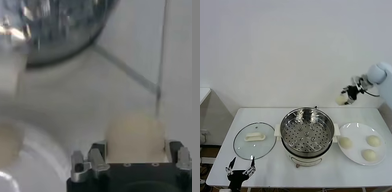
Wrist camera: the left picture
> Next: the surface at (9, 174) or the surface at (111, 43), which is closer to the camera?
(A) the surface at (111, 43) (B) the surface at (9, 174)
(B) the surface at (9, 174)
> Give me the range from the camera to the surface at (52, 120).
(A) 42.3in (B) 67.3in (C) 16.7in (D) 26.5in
(C) 16.7in
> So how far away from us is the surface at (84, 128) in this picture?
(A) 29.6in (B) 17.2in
(B) 17.2in
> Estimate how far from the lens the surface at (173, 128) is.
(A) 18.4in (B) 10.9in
(A) 18.4in
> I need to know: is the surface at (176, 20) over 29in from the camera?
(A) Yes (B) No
(B) No
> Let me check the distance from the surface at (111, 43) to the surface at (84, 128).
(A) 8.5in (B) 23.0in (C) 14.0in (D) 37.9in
(A) 8.5in
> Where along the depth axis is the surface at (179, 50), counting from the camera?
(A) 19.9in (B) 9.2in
(A) 19.9in
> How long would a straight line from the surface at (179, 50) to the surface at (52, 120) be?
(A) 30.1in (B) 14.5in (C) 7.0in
(B) 14.5in
